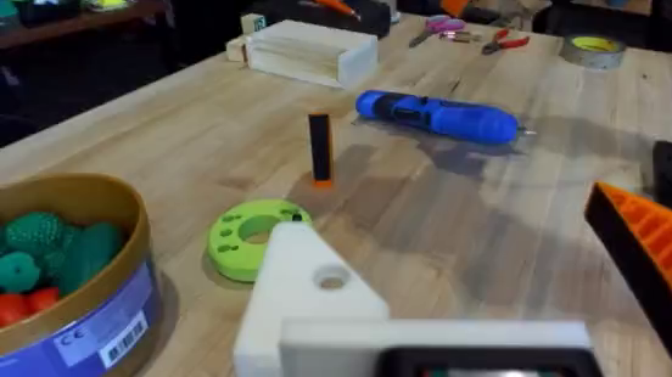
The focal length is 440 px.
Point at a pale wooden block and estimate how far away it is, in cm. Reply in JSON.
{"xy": [314, 54], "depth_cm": 68.8}
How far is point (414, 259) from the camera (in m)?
0.385
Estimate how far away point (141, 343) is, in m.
0.283
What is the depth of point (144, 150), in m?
0.524
